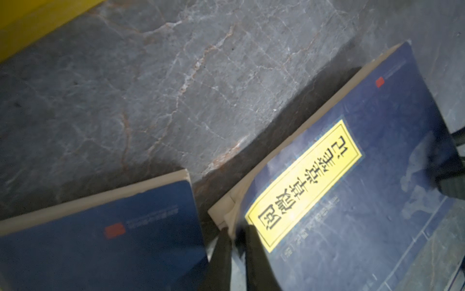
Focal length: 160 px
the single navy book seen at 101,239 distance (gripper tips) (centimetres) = 6.3
